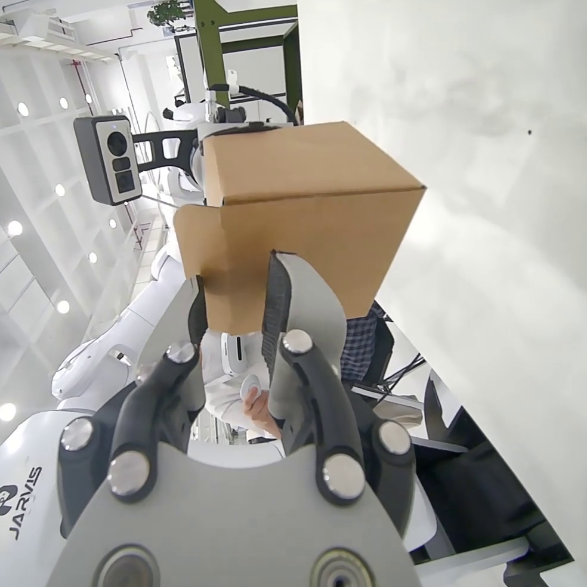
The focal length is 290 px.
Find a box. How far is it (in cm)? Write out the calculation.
Position in the image: (319, 194)
Endpoints: (178, 241), (414, 212)
Span in the image = √((414 - 178)² + (241 - 212)²) = 238 px
Physical span ≈ 10.8 cm
Depth = focal length · physical span / span in the image = 290 · 10.8 / 238 = 13.2 cm
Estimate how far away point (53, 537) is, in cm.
26.5
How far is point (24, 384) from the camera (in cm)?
342.1
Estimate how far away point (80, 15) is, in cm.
376.3
